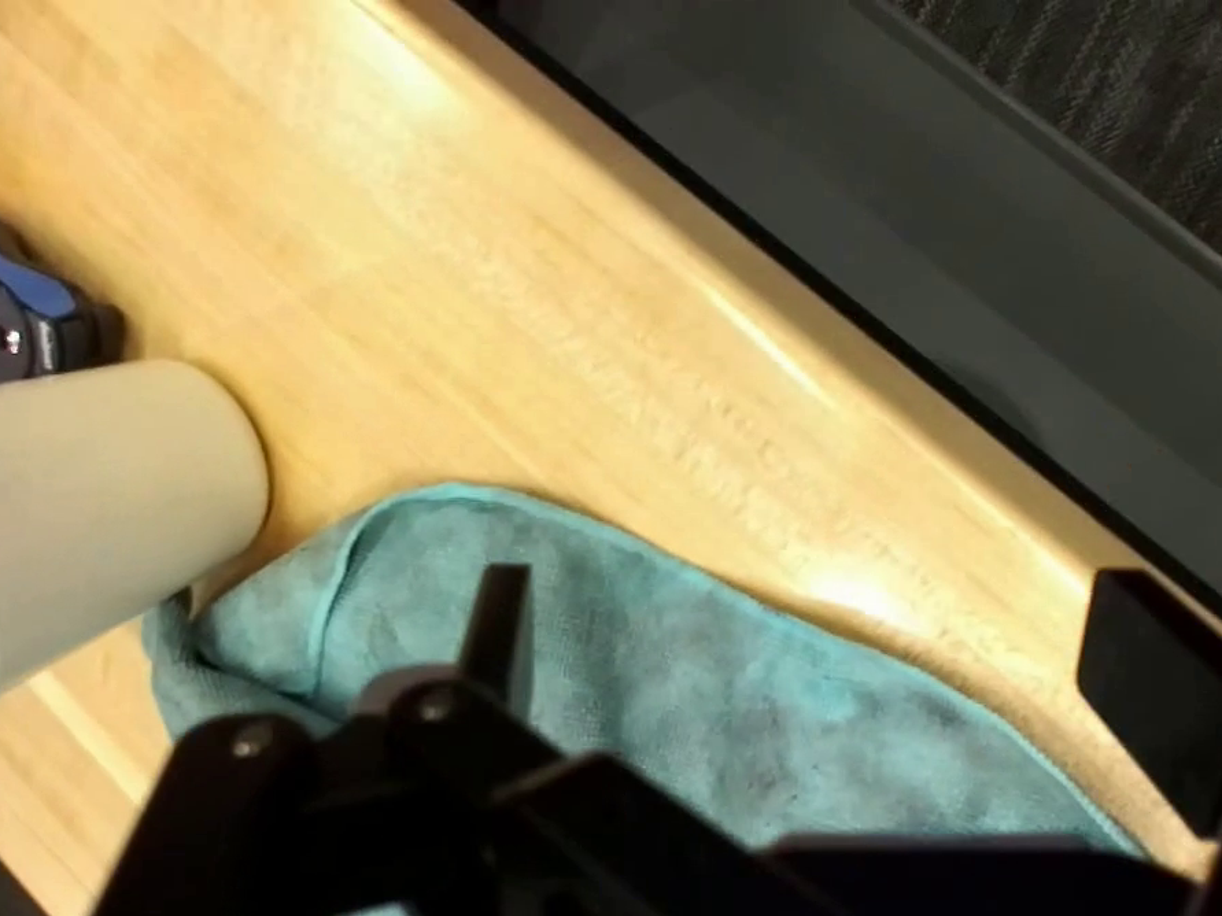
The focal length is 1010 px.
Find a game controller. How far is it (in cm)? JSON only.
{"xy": [7, 307], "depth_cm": 36.5}
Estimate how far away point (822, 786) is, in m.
0.29
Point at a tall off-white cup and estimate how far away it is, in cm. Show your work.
Location: (48, 508)
Endpoints: (12, 383), (60, 657)
Span in pixels = √((60 − 12)² + (657 − 383)²) = 278 px
Physical span ≈ 8.9 cm
Depth = focal length × physical span ÷ span in pixels = 1010 × 8.9 ÷ 278 = 32.3 cm
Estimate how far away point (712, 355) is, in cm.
27.9
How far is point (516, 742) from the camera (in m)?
0.11
